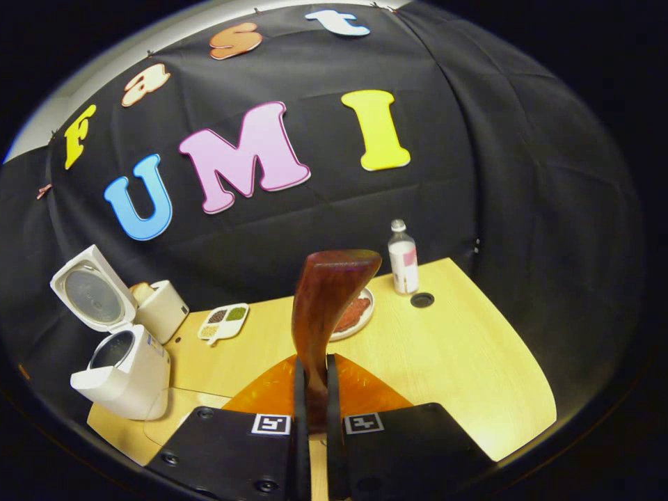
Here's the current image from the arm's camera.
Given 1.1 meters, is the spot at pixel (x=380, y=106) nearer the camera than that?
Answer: yes
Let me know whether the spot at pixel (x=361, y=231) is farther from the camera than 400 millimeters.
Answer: yes
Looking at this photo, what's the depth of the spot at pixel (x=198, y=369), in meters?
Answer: 0.39 meters
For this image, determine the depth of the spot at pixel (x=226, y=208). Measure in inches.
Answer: 25 inches
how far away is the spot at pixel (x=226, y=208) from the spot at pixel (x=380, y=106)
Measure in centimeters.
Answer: 60 centimeters
